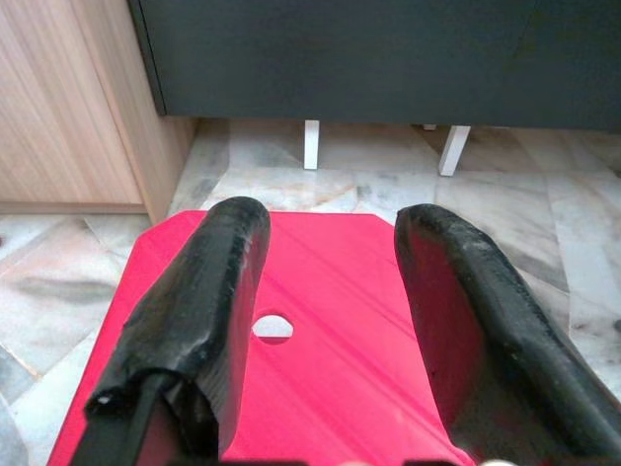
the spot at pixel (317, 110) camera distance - 90.9cm
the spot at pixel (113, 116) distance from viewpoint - 73.4cm
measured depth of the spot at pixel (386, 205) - 106.1cm
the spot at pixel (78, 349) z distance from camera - 75.4cm
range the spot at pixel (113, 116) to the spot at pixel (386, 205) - 67.5cm
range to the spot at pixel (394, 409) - 26.4cm
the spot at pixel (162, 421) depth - 5.7cm
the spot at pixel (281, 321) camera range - 31.4cm
